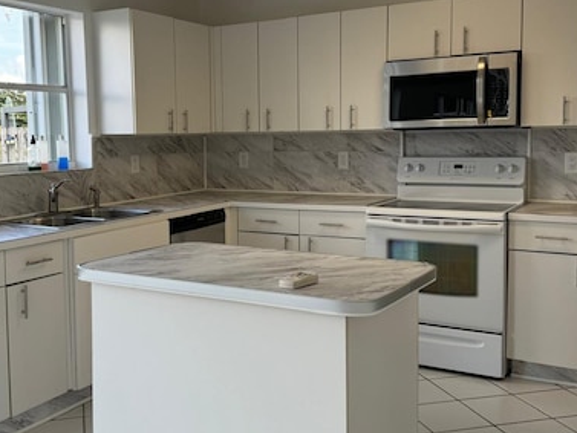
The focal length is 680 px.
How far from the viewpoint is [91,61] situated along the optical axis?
4176mm

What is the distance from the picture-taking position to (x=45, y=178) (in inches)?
154

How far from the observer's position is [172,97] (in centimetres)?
449

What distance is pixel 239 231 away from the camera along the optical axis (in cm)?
464

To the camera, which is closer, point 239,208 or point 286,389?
point 286,389

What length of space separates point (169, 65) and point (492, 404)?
9.14 feet

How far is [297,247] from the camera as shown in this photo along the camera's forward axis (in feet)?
14.6

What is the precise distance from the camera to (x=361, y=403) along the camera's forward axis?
1948 millimetres

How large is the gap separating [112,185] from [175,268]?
240 cm

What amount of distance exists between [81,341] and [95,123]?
1.49m

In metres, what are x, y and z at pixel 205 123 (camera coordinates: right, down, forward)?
(-0.59, -0.67, 4.84)

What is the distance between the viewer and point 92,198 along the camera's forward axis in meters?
4.21

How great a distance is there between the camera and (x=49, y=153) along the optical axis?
408 centimetres

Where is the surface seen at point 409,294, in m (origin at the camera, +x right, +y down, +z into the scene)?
(0.36, 0.23, 2.12)

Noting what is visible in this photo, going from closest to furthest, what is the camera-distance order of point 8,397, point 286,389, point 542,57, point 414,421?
1. point 286,389
2. point 414,421
3. point 8,397
4. point 542,57

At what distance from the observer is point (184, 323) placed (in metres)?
2.09

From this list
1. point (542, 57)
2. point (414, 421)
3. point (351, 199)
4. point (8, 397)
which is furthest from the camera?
point (351, 199)

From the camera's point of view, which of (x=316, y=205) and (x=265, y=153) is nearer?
(x=316, y=205)

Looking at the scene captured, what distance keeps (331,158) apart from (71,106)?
1831 millimetres

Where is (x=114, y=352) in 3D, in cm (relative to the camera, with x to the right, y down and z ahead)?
(-57, 45, 222)

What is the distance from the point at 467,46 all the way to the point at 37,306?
9.14 ft

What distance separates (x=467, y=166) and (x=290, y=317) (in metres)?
2.75

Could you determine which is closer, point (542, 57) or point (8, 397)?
point (8, 397)
